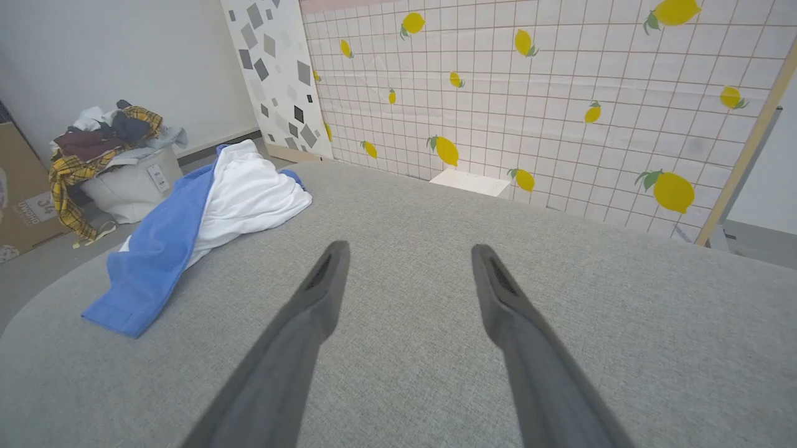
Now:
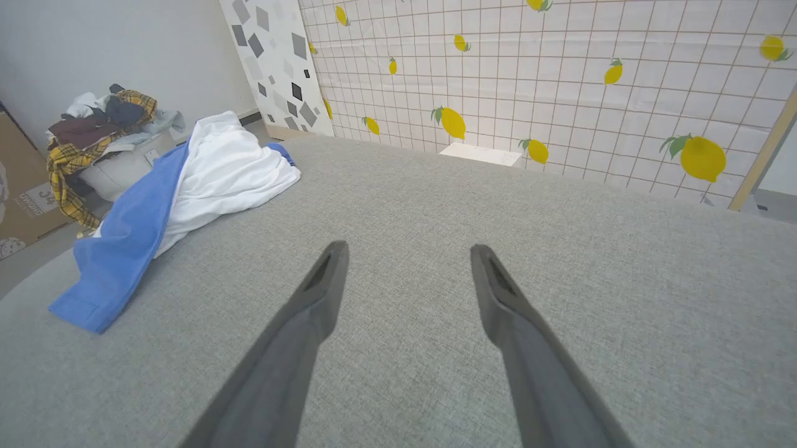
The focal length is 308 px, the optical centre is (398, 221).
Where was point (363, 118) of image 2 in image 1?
[362, 142]
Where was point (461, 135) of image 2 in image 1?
[454, 163]
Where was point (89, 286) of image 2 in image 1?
[122, 295]
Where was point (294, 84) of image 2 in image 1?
[296, 108]
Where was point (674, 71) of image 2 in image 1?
[645, 114]
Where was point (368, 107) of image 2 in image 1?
[367, 133]
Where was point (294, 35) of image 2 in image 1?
[299, 62]
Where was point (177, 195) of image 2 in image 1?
[205, 215]
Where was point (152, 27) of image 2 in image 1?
[160, 46]
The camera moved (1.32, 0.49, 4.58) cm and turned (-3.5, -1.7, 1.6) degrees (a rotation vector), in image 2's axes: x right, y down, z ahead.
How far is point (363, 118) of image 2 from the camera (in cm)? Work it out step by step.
Match in image 1: (362, 142)
Lens distortion: small
With the camera's turn undone = (362, 142) rotated by (3.5, 1.7, -1.6) degrees = (368, 123)
Shift in x = 368 - 363 = 5 px, too small to triangulate
Depth by eye ≈ 112.5 cm
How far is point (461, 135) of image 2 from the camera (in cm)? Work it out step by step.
Match in image 1: (454, 163)
Lens distortion: small
With the camera's turn undone = (454, 163) rotated by (3.5, 1.7, -1.6) degrees = (462, 141)
Shift in y = 141 - 135 = 6 px, too small to triangulate
Depth by eye ≈ 92.3 cm
